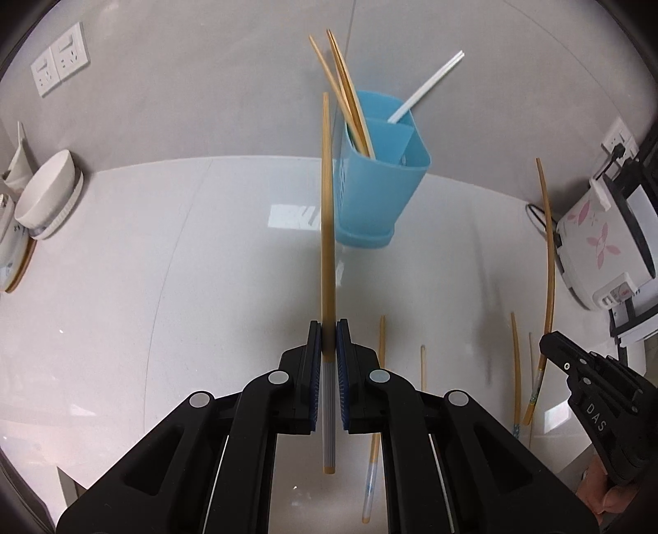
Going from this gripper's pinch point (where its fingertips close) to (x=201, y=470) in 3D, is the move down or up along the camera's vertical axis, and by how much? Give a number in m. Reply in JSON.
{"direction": "down", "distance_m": 0.017}

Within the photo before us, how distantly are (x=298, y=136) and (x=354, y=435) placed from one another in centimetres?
37.2

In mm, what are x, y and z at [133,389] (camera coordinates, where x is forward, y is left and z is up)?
(188, 208, -128)

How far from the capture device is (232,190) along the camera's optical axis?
31.7cm

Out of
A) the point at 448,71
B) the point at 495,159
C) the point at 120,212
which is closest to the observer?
the point at 448,71

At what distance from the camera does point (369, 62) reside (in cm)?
21.6

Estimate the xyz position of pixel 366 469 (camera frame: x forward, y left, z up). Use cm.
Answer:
(18.5, -3.8, -19.2)

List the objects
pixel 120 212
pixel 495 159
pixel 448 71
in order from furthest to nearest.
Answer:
pixel 495 159 → pixel 120 212 → pixel 448 71

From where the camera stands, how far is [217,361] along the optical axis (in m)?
0.22

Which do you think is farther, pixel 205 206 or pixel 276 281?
pixel 205 206

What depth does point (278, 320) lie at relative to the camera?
0.25 metres

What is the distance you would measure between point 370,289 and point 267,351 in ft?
0.42

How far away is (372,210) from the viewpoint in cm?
24.0

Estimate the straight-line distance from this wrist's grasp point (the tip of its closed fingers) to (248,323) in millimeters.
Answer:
137

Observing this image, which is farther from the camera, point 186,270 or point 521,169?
point 521,169

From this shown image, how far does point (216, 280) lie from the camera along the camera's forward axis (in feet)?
0.84

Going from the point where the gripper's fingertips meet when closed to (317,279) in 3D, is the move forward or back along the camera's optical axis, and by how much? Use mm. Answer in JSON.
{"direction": "forward", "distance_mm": 141}

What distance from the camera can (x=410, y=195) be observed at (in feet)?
0.73

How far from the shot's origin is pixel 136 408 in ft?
0.59

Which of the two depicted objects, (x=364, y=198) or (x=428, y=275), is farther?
(x=428, y=275)

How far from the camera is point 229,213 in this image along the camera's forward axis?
299 millimetres

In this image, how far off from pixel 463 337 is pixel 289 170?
0.32 metres

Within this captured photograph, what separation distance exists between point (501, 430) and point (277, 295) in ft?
0.77

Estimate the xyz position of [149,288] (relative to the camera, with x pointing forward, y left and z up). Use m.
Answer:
(0.242, 0.208, -0.021)

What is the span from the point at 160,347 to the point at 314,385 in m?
0.22

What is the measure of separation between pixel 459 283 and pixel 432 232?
79 millimetres

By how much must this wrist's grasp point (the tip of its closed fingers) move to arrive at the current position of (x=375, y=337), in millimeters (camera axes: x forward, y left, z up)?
(119, -50, -34)
